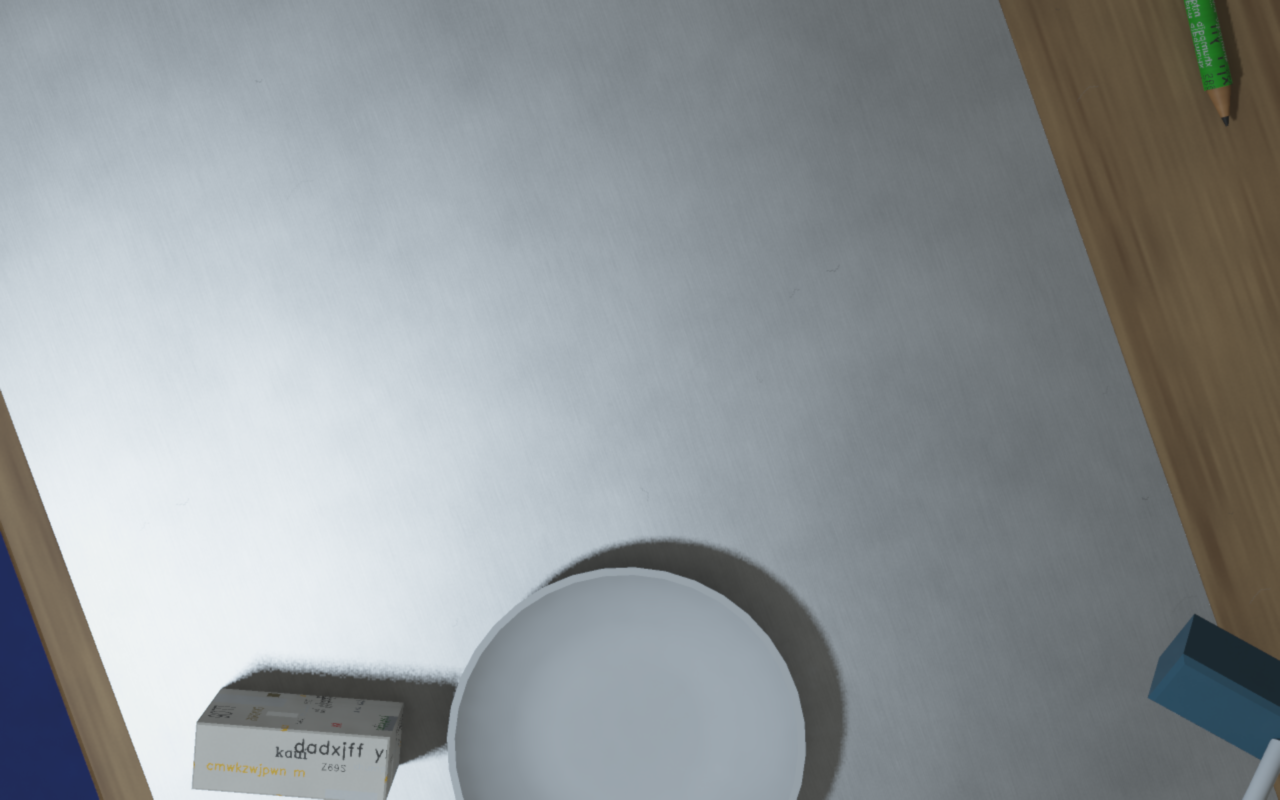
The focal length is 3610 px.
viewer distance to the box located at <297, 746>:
1.38 meters.
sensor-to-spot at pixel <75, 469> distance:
1.45 meters.
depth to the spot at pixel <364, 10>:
1.44 meters.
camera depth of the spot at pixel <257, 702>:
1.43 meters.
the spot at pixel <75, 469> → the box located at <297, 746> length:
0.16 meters.
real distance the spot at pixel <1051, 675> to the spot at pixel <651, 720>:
0.16 meters.
